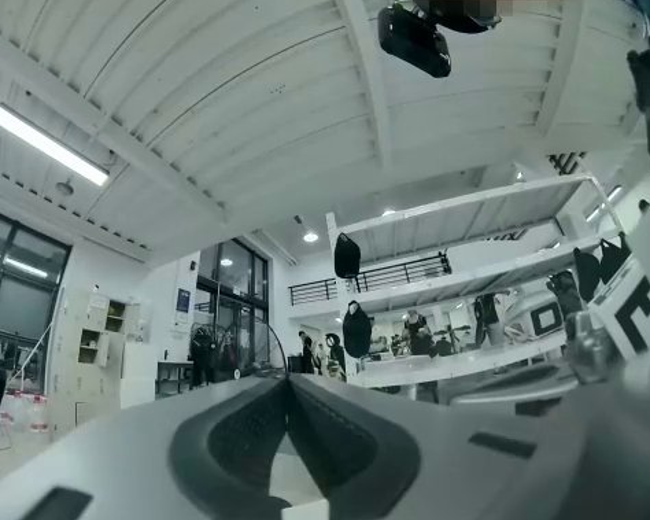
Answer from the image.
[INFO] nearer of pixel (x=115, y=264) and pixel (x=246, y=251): Pixel (x=115, y=264)
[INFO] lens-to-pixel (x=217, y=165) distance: 5.8 feet
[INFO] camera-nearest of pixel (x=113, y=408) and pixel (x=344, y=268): Pixel (x=344, y=268)
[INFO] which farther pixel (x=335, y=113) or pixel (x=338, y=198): Pixel (x=338, y=198)
